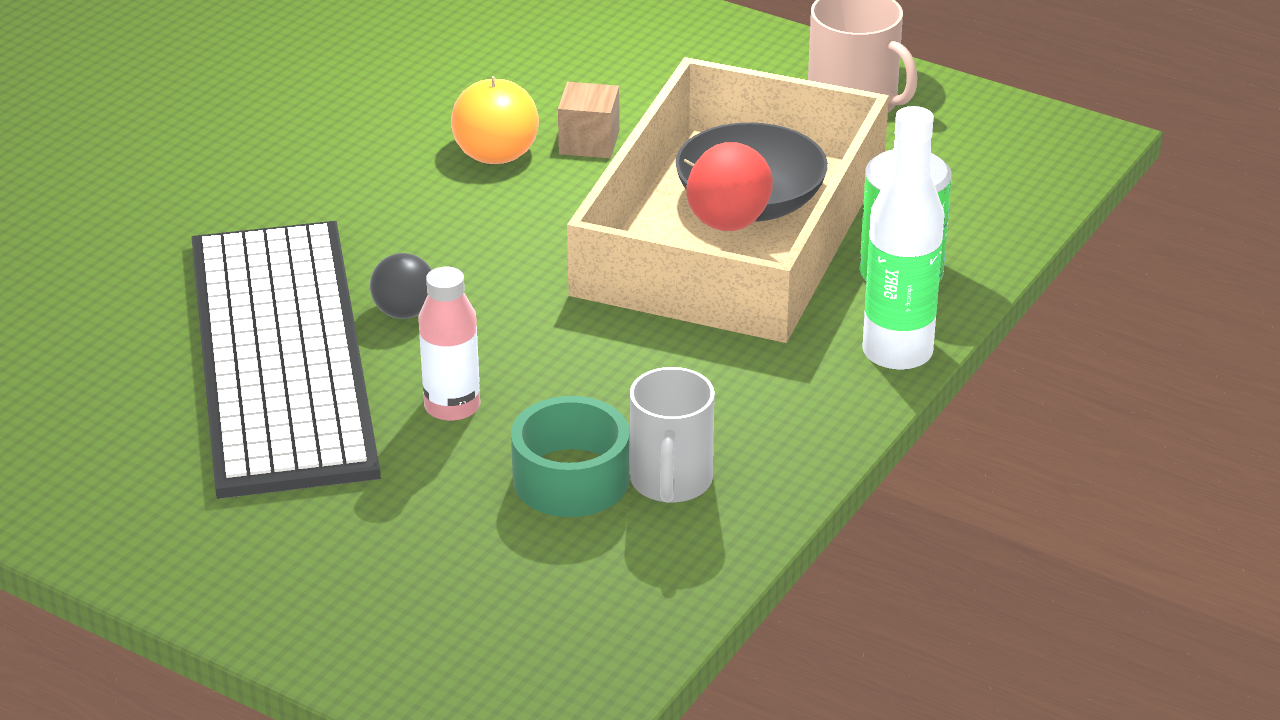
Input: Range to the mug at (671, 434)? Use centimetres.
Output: 200
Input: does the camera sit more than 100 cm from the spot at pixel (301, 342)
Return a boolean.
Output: true
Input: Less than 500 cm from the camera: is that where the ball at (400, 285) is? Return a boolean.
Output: true
